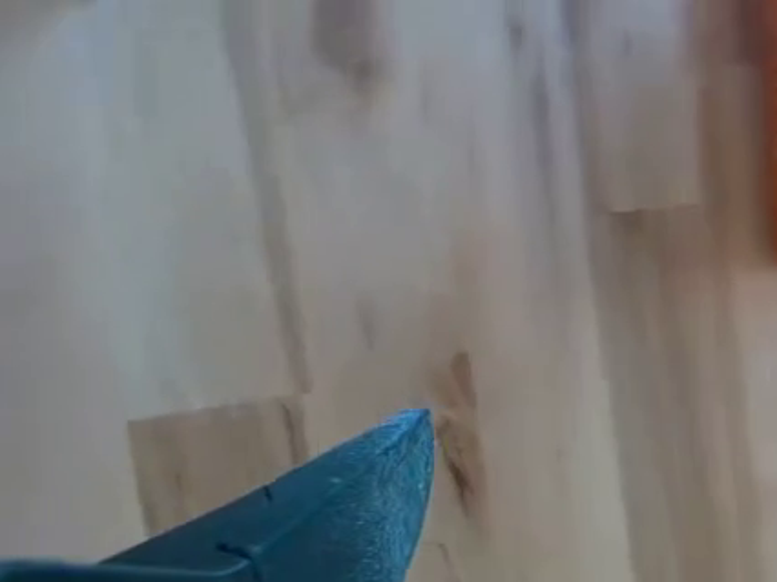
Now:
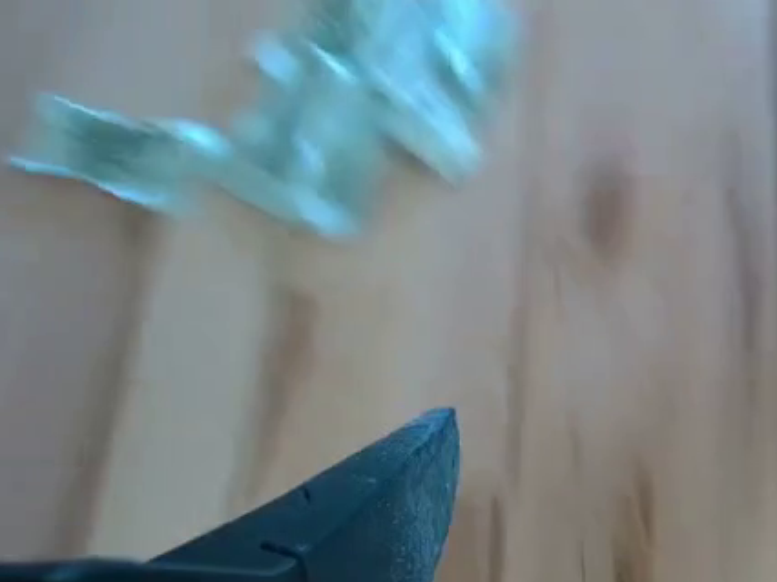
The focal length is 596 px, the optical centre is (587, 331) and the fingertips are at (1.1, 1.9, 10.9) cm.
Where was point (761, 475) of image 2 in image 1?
[577, 330]
